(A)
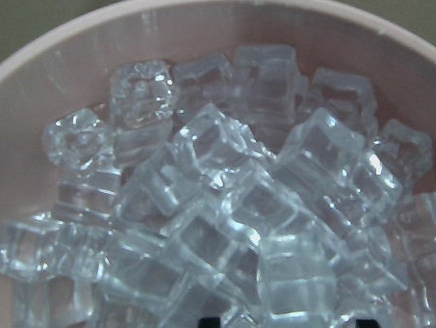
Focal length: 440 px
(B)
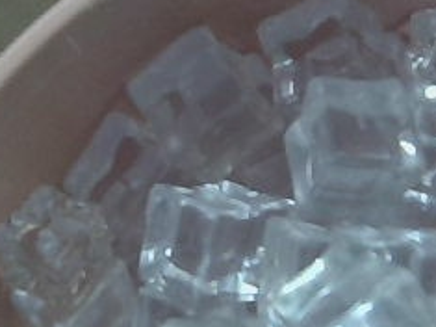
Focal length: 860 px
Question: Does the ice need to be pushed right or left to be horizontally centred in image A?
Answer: right

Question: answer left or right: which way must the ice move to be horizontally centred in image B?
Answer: left

